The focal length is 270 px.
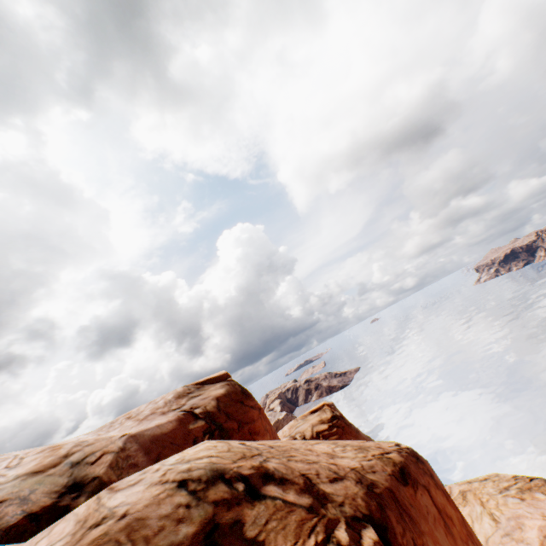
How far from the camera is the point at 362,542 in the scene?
5434 mm

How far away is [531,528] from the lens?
11.9 metres

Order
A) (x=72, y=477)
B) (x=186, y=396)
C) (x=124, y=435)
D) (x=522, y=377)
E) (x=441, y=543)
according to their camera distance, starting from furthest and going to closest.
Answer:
(x=522, y=377) > (x=186, y=396) > (x=124, y=435) > (x=72, y=477) > (x=441, y=543)

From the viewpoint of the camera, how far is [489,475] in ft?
54.0

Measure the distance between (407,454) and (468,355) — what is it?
88151 mm

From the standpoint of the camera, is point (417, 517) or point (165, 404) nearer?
point (417, 517)

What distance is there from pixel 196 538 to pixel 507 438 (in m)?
55.6

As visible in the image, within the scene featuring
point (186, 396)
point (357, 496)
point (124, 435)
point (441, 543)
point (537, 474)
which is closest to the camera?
point (357, 496)

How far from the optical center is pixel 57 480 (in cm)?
821

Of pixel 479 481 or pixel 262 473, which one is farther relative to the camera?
pixel 479 481

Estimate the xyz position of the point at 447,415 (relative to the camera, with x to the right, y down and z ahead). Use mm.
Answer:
(35827, 29170, 56062)

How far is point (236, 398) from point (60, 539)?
11199 mm

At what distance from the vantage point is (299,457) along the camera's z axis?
348 inches

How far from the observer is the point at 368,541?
5477mm

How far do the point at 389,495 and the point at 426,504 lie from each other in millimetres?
2114

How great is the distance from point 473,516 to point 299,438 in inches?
637

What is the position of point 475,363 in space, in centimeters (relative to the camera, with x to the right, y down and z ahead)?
(5339, 2394, 7194)

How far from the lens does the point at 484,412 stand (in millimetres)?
50406

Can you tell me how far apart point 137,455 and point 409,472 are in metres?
9.66

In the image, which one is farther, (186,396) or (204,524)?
(186,396)

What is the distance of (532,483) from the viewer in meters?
14.3

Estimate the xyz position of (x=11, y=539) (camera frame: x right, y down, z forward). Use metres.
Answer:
(-5.83, 5.95, 6.09)

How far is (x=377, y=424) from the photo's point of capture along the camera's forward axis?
226 feet
